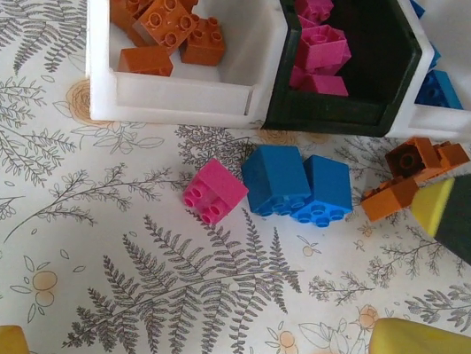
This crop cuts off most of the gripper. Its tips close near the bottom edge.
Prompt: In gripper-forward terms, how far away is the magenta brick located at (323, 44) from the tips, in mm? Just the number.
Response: 231

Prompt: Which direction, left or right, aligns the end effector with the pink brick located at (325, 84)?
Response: right

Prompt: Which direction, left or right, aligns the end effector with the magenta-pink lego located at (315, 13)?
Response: right

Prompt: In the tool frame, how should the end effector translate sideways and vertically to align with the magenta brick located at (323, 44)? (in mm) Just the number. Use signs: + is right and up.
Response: [101, 74]

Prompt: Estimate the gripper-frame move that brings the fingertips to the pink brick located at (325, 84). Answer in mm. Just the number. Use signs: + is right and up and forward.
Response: [107, 44, 231]

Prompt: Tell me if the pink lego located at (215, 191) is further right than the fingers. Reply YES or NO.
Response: YES.

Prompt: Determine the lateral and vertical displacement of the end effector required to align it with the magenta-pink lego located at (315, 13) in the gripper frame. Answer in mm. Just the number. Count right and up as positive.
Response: [115, 101]

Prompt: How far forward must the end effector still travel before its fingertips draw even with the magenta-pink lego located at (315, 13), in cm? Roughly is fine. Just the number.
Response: 31

